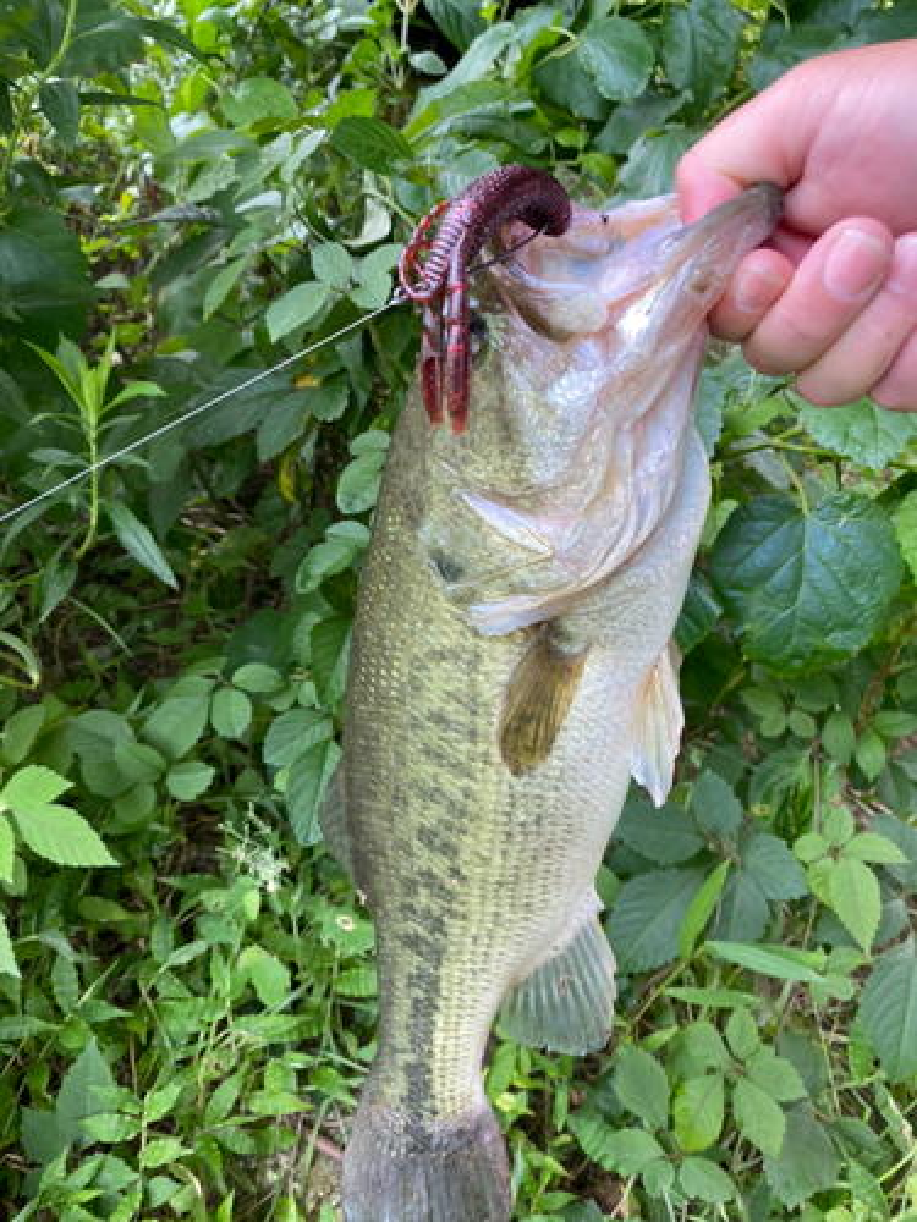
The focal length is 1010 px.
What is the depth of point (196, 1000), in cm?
53.4
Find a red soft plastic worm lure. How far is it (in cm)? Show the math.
Location: (453, 267)
Edge pixels: (429, 416), (512, 167)
Apparent size = √((512 − 429)² + (416 − 167)²) = 262 px
Physical size ≈ 6.5 cm
Distance = focal length × physical size ÷ apparent size = 1010 × 6.5 ÷ 262 = 25.1 cm
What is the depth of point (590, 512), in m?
0.322
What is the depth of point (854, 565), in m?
0.416
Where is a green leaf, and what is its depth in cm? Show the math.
Location: (805, 580)
Edge pixels: (727, 609), (893, 543)
Apparent size = √((893 − 727)² + (609 − 543)²) = 179 px
Physical size ≈ 7.5 cm
Distance = focal length × physical size ÷ apparent size = 1010 × 7.5 ÷ 179 = 42.3 cm
